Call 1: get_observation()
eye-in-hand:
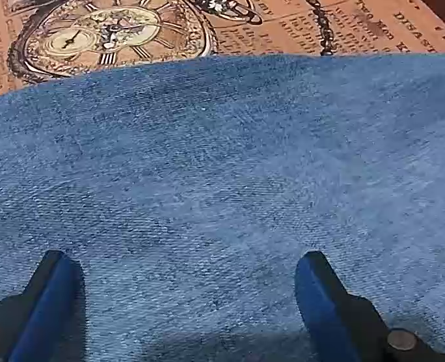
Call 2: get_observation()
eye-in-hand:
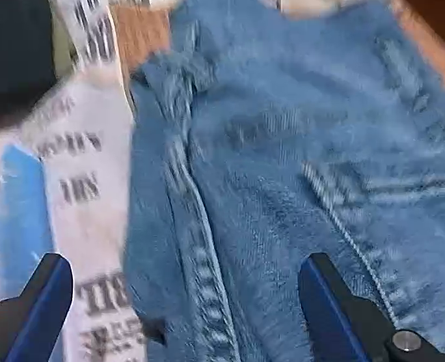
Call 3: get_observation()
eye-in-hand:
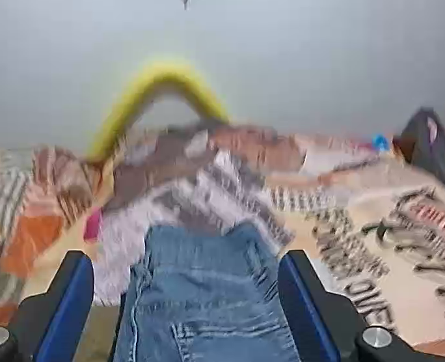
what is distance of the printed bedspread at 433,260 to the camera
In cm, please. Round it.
It's 52 centimeters away.
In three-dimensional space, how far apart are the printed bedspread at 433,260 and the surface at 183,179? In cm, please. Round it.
Estimated: 44 centimeters.
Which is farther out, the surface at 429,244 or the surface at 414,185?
The surface at 414,185, it's more distant.
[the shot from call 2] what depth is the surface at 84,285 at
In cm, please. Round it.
Its depth is about 17 centimeters.
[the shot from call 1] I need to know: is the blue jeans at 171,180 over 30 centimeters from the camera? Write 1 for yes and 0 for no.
0
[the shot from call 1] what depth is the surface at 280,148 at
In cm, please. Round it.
Approximately 15 centimeters.
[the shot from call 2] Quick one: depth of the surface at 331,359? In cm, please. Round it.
The camera is 9 centimeters from the surface at 331,359.
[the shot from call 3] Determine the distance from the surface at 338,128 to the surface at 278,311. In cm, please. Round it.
I'd say 147 centimeters.
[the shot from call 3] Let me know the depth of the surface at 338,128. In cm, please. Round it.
175 centimeters.
